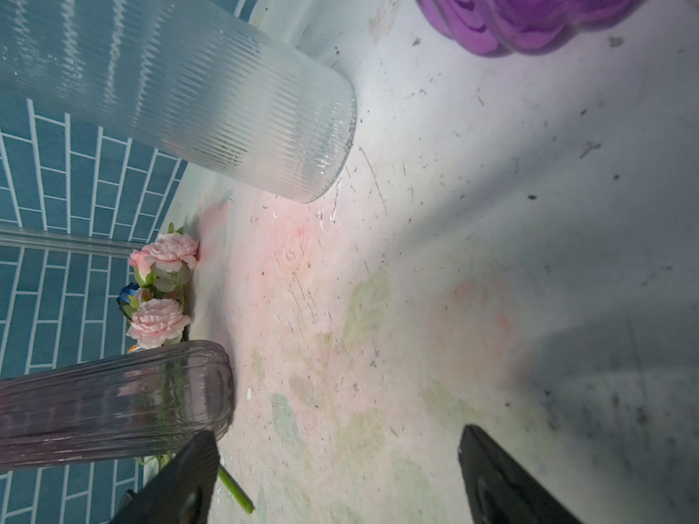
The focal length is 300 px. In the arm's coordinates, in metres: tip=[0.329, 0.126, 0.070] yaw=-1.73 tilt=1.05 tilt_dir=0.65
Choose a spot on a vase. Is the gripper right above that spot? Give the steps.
Vase: pixel (66, 399)
Spot straight below the gripper: (438, 408)
Offset right in the image ≈ -0.262 m
Offset up in the image ≈ -0.025 m, after correcting for the viewing angle (in raw pixels, the point is above the landing spot)
Image right, in the arm's axes = (cos(yaw), sin(yaw)) = (cos(-1.73), sin(-1.73)) = (-0.159, -0.987)
Image up, in the arm's axes = (-sin(yaw), cos(yaw)) = (0.987, -0.159)
Move = offset right × image right + offset up × image up = -0.262 × (-0.159, -0.987) + (-0.025) × (0.987, -0.159) = (0.017, 0.263) m
New position = tip + move = (0.329, 0.126) + (0.017, 0.263) = (0.346, 0.389) m
Distance to move = √(0.017² + 0.263²) = 0.264 m
Lined up (within 0.02 m)? 0.264 ≥ 0.02, so no
